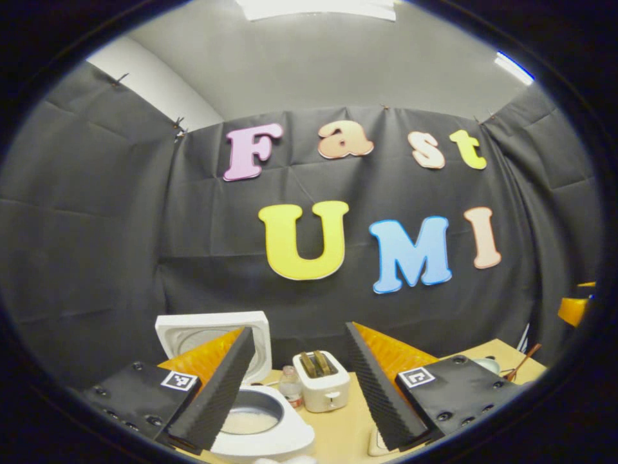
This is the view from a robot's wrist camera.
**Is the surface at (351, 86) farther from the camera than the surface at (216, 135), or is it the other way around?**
The surface at (351, 86) is deeper.

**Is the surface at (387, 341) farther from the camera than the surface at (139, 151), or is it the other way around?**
The surface at (139, 151) is deeper.

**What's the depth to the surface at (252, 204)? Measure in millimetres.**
Approximately 882 mm.

